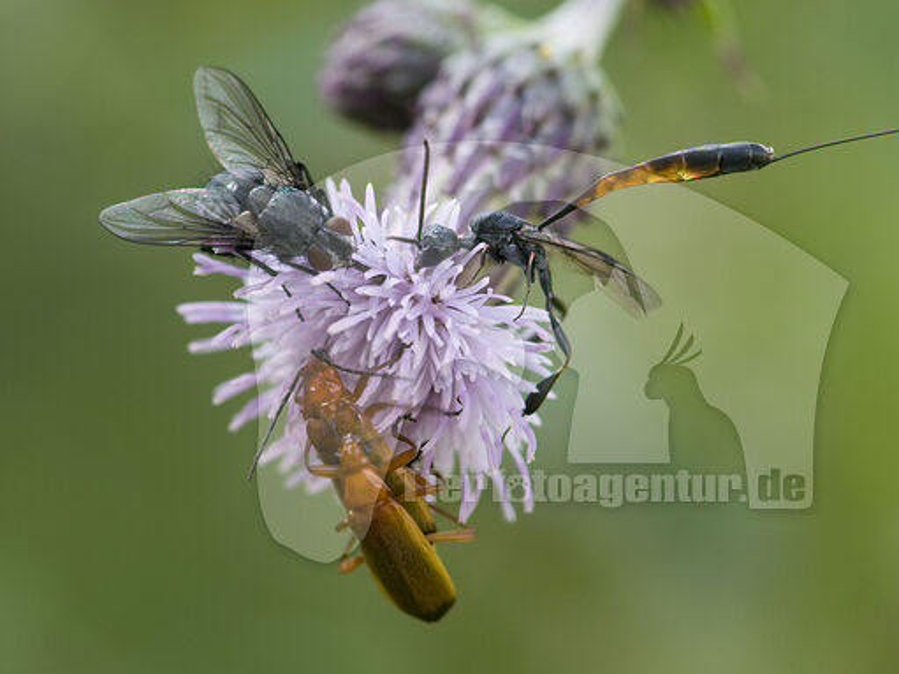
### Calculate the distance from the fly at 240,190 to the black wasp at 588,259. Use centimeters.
1.6 cm

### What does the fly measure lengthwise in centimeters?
1.1 cm

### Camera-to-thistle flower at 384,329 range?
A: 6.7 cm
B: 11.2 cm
A

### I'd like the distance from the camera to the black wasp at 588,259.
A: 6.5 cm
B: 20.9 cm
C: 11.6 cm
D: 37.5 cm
A

